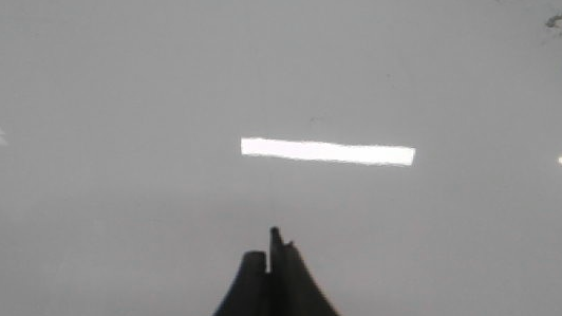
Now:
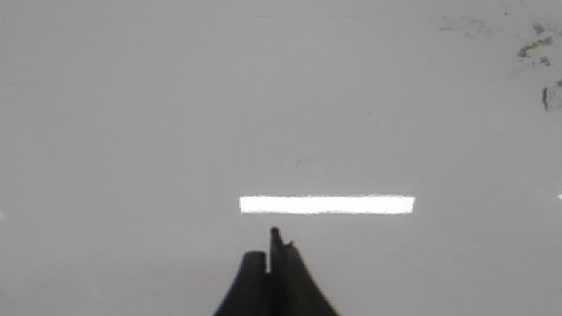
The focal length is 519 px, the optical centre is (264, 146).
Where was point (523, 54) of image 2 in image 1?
[551, 24]
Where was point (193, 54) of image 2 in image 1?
[212, 0]
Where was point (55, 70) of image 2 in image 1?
[69, 8]
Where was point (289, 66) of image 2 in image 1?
[310, 19]
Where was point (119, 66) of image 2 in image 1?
[135, 8]
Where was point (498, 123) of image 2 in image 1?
[517, 93]
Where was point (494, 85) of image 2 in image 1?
[519, 53]
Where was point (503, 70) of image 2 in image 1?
[529, 38]
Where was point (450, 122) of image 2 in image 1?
[469, 89]
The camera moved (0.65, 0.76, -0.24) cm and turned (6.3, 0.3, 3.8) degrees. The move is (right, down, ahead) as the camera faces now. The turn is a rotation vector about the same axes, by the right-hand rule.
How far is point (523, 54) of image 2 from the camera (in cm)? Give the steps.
In image 1: (551, 24)
Lens distortion: small
Without the rotation = (551, 24) rotated by (-6.3, -0.3, -3.8) degrees = (535, 65)
Shift in x = 535 - 523 = 12 px
Pixels from centre = 535 - 264 = 271 px
Depth = (focal length · move right - pixels from centre · move ahead) / shift = (519 · 0.65 - 271 · (-0.24)) / 12 = (337.35 - (-65.04)) / 12 = 402.39 / 12 = 33.5 cm
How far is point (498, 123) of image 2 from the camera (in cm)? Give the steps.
In image 1: (517, 93)
Lens distortion: small
Without the rotation = (517, 93) rotated by (-6.3, -0.3, -3.8) degrees = (510, 134)
Shift in x = 510 - 498 = 12 px
Pixels from centre = 510 - 264 = 246 px
Depth = (focal length · move right - pixels from centre · move ahead) / shift = (519 · 0.65 - 246 · (-0.24)) / 12 = (337.35 - (-59.04)) / 12 = 396.39 / 12 = 33.0 cm
